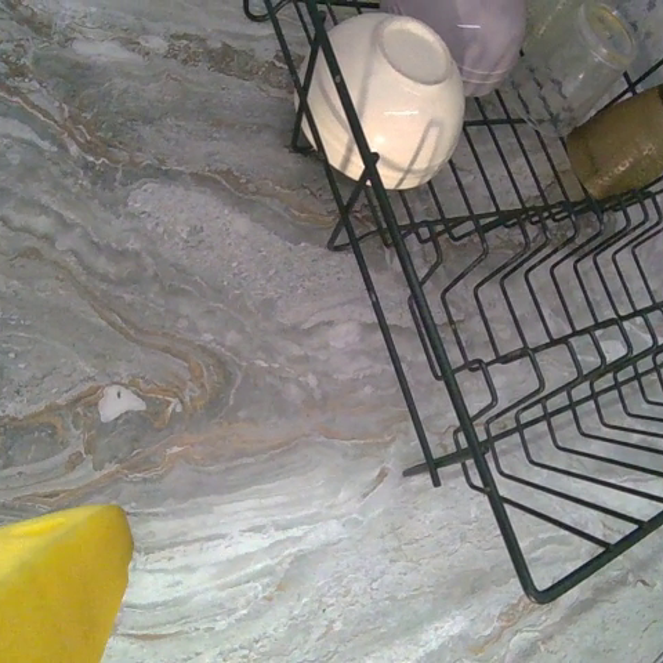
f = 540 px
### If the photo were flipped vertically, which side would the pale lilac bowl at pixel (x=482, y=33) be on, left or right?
Right.

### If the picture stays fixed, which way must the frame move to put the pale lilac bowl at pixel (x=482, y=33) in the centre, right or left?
Right.

